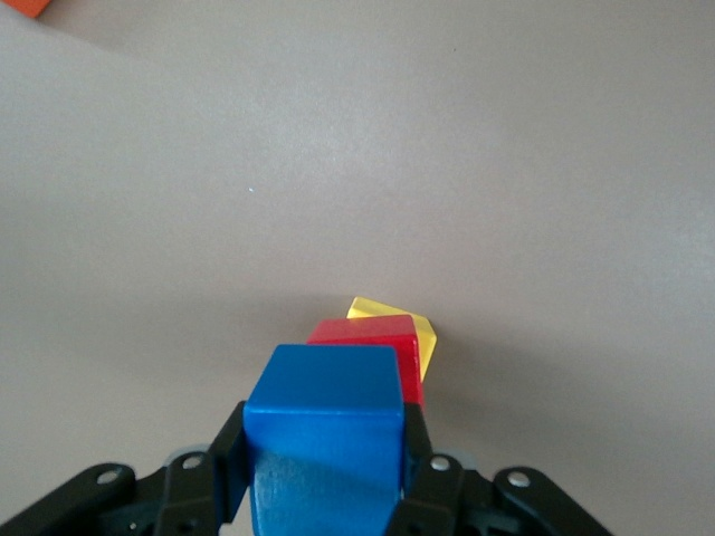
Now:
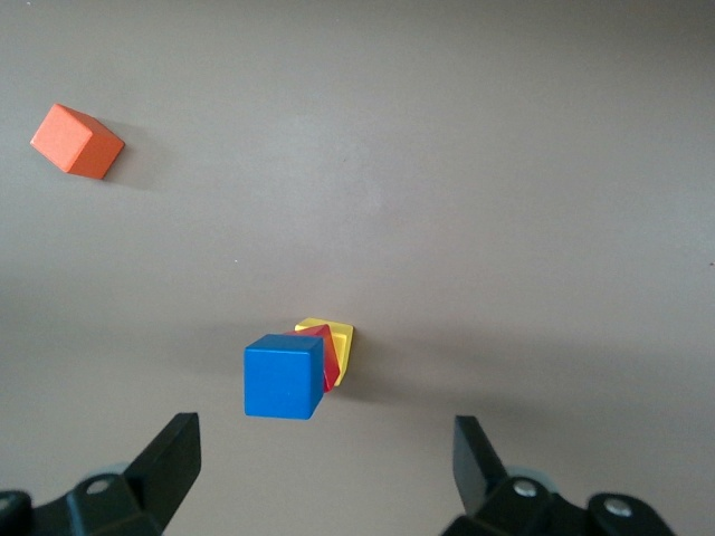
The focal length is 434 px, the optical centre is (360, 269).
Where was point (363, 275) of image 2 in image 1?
[456, 241]
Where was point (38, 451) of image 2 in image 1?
out of view
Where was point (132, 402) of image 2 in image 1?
[49, 394]
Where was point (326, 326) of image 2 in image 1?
[406, 318]
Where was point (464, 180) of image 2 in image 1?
[643, 111]
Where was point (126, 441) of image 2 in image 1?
[33, 454]
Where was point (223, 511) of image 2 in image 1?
out of view
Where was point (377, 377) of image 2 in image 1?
[450, 404]
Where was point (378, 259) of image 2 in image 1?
[483, 219]
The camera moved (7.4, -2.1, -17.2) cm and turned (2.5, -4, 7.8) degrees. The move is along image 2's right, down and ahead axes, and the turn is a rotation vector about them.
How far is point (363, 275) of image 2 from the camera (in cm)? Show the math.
In image 1: (456, 241)
Lens distortion: small
Without the rotation = (456, 241) rotated by (-2.5, 4, -7.8) degrees = (484, 245)
Parallax in x = 484 - 363 = 121 px
Pixels from centre = 484 - 360 = 124 px
Depth = (focal length * move right - pixels from centre * move ahead) / parallax = (434 * 7.4 - 124 * (-17.2)) / 121 = (3211.6 - (-2132.8)) / 121 = 5344.4 / 121 = 44.2 cm
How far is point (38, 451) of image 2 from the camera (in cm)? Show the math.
In image 1: out of view, so can't triangulate
Depth ≈ 49.9 cm
